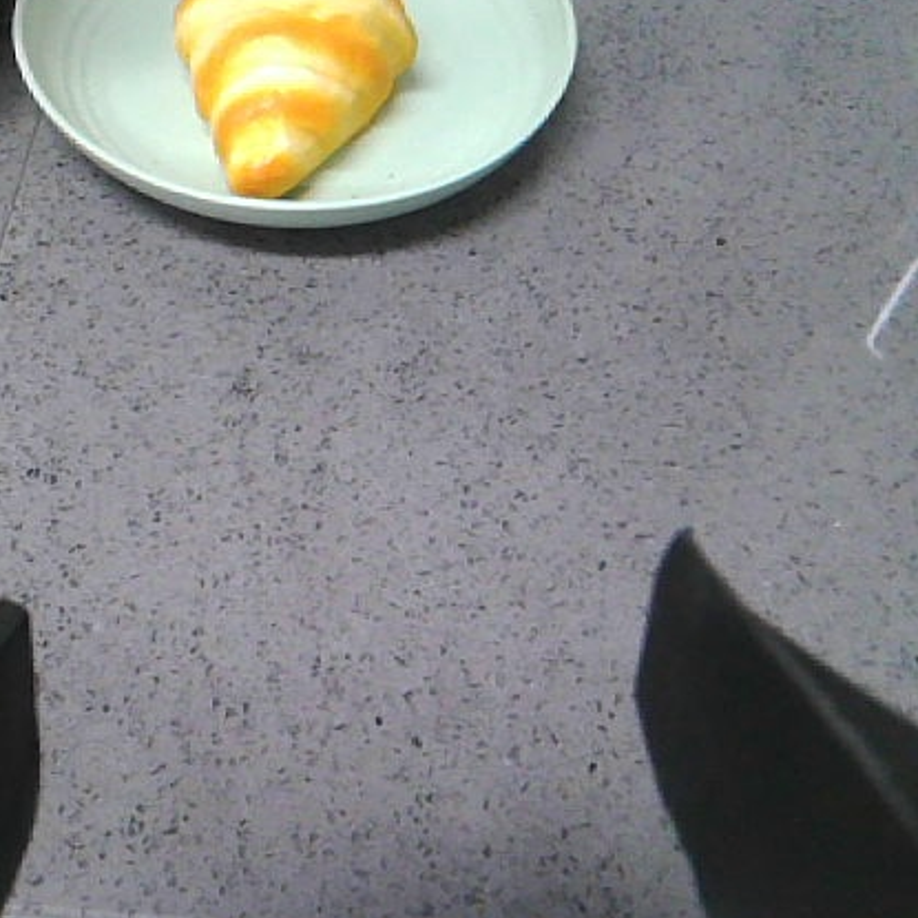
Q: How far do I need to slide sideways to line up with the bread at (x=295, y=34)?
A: left by 1.0 cm
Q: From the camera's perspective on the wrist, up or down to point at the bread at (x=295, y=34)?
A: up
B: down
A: A
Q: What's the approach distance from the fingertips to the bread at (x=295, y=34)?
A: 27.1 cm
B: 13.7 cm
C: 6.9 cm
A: A
